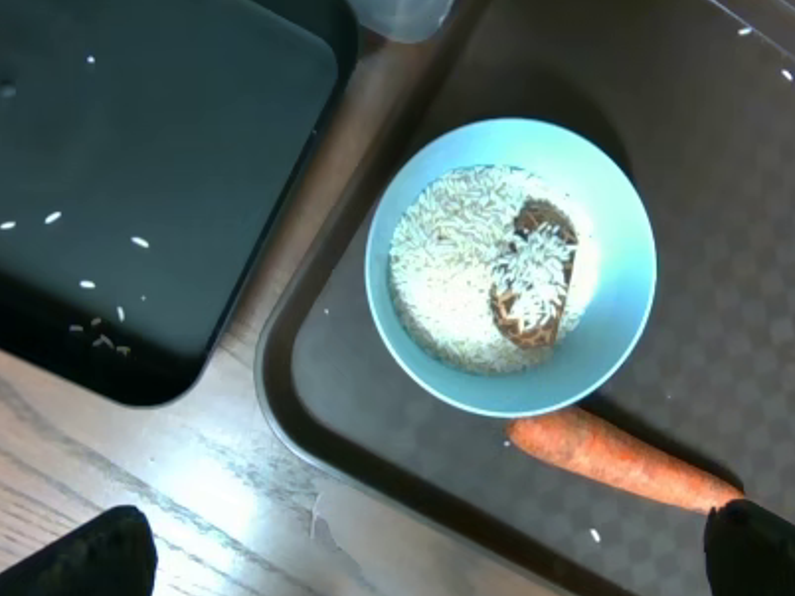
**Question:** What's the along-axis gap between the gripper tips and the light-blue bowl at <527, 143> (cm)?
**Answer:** 21

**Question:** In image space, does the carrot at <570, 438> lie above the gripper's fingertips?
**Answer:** Yes

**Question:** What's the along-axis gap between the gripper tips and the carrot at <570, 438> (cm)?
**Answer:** 16

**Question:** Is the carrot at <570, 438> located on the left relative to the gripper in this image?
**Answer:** No

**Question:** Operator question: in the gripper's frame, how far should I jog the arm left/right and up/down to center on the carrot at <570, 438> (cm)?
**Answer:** right 6, then down 10

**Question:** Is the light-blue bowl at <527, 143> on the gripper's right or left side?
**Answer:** right

